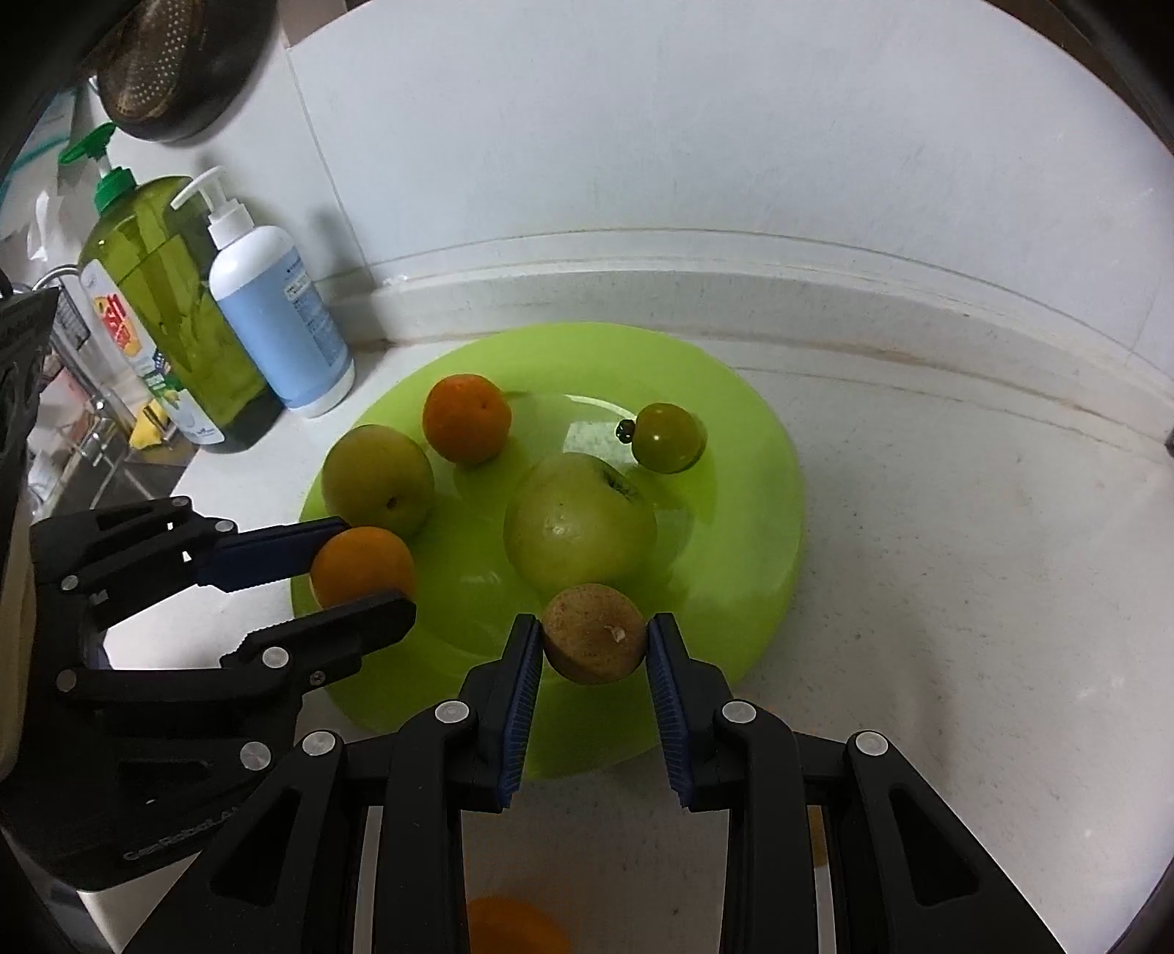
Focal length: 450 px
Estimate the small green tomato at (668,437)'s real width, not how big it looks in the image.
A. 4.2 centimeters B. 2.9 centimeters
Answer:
B. 2.9 centimeters
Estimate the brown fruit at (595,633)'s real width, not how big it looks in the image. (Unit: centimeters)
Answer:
2.7 centimeters
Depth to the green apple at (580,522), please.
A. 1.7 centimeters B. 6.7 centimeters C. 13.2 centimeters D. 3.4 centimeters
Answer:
C. 13.2 centimeters
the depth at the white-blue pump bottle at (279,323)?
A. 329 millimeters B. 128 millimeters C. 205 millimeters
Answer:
C. 205 millimeters
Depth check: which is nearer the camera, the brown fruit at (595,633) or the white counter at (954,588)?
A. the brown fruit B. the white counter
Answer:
A. the brown fruit
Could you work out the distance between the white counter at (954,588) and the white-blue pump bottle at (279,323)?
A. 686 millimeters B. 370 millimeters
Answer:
B. 370 millimeters
